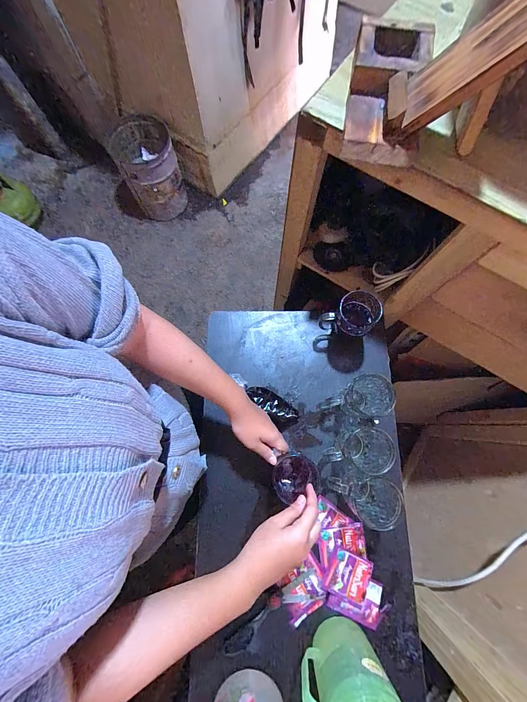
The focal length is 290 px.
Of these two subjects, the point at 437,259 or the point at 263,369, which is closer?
the point at 437,259

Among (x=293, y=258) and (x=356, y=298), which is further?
(x=293, y=258)

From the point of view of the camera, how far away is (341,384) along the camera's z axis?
1.986 ft

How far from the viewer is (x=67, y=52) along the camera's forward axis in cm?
115.8

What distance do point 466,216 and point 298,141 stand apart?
272 millimetres

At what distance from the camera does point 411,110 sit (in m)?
0.36

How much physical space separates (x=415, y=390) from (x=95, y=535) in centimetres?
106.0

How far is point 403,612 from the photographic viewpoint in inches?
19.86

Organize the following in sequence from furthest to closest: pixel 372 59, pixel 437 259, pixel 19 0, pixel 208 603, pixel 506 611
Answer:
pixel 19 0 → pixel 506 611 → pixel 437 259 → pixel 372 59 → pixel 208 603

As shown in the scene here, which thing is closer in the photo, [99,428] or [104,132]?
[99,428]

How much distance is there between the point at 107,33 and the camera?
1.07 m

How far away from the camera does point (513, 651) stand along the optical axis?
0.51 meters

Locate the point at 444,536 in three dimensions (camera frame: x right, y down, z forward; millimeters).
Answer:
(505, 516, 799)

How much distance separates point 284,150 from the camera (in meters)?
1.54

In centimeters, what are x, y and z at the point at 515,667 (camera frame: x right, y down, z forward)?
(43.7, 54.9, 49.8)

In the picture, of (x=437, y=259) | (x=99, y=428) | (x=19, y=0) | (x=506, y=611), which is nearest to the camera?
(x=99, y=428)

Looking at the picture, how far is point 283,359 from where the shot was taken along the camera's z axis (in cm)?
62.7

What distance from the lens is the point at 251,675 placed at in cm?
46.9

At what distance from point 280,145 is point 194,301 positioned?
100.8cm

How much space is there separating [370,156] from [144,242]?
1.36 m

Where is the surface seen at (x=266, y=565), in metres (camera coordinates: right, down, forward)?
(0.003, 0.258, 0.345)

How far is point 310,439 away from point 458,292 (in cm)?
39.2

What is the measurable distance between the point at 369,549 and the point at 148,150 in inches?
66.80
